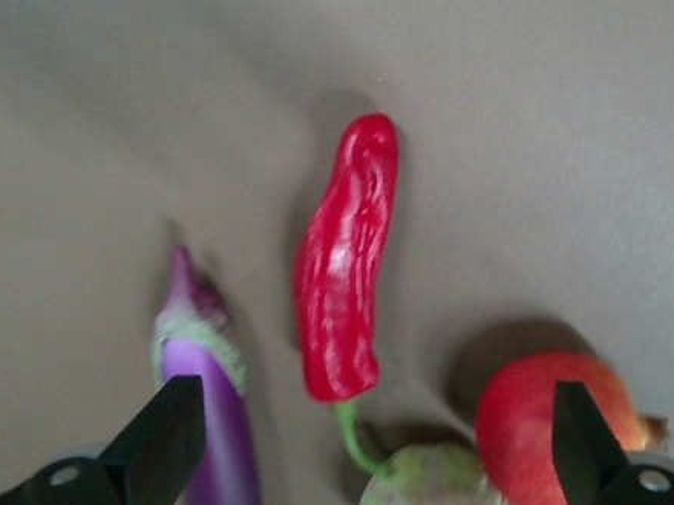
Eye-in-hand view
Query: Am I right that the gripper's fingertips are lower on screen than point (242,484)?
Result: no
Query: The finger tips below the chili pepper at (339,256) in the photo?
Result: yes
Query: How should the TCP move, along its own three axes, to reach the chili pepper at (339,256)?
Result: left 2.3 cm / up 2.6 cm / forward 9.5 cm
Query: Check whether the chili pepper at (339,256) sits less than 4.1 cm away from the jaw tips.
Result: no
